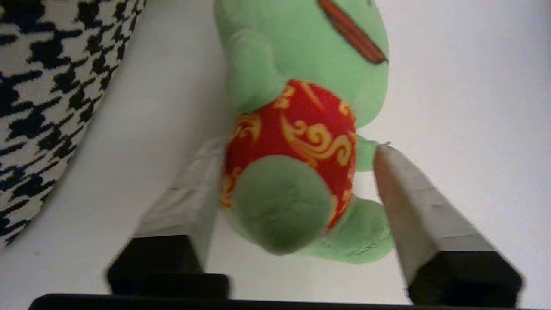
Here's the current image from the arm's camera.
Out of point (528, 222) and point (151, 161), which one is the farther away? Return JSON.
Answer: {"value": "point (528, 222)"}
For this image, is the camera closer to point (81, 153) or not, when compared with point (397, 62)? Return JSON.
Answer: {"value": true}
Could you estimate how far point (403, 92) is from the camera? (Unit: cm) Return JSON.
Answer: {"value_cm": 27.7}
